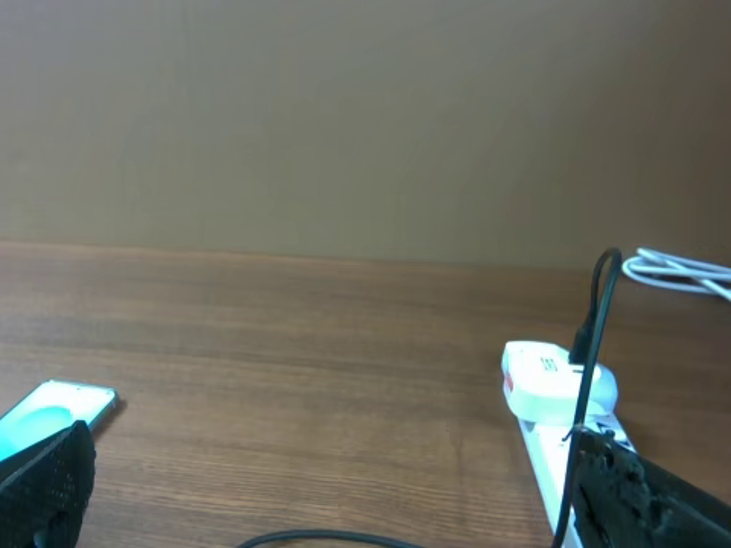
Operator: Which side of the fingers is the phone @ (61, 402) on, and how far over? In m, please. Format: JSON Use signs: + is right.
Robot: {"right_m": -0.206}
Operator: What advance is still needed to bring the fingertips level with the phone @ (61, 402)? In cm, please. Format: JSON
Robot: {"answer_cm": 22.3}
